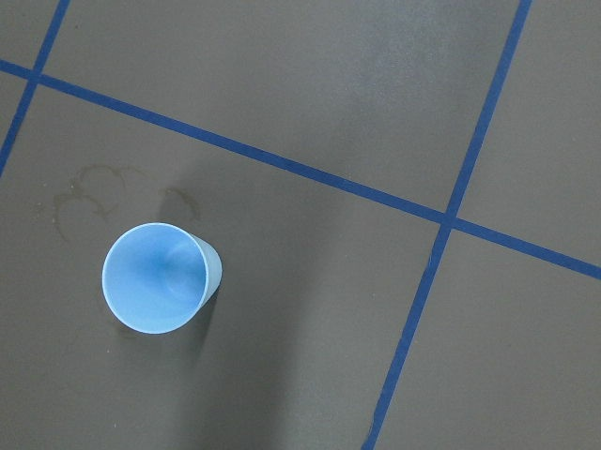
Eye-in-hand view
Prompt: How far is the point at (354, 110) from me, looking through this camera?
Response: Maybe 15 inches.

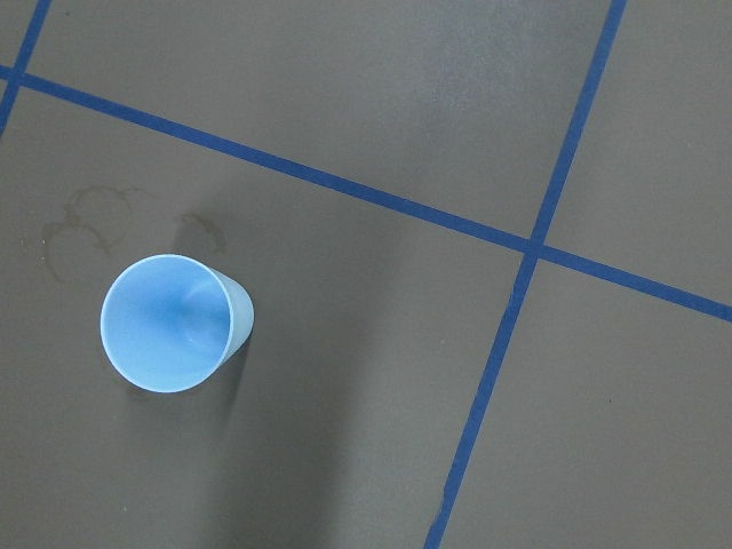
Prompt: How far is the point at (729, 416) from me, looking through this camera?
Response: Maybe 14 inches.

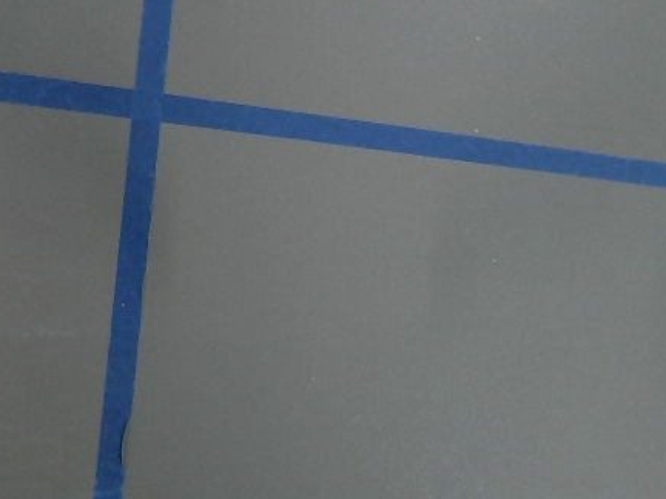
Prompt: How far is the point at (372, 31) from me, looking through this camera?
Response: Maybe 10 inches.

